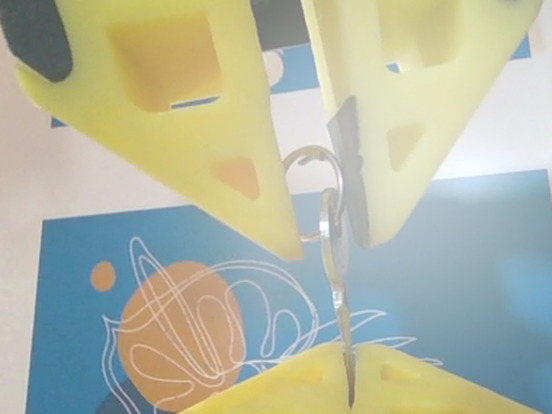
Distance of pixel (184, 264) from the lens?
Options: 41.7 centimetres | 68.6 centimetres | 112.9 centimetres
68.6 centimetres

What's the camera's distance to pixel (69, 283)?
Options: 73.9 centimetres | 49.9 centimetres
73.9 centimetres

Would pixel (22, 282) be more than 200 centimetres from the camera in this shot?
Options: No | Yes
No

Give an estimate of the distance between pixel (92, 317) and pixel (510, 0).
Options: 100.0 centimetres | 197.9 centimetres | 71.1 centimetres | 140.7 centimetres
71.1 centimetres

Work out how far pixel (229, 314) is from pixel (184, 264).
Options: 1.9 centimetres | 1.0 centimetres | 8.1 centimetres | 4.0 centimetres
8.1 centimetres

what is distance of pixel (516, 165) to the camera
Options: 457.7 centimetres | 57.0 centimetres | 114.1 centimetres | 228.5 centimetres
57.0 centimetres

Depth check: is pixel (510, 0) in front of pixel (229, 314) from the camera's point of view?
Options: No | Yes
Yes

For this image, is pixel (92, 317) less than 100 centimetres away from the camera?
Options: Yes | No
Yes

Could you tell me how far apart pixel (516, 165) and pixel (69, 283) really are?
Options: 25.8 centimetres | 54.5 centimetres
54.5 centimetres

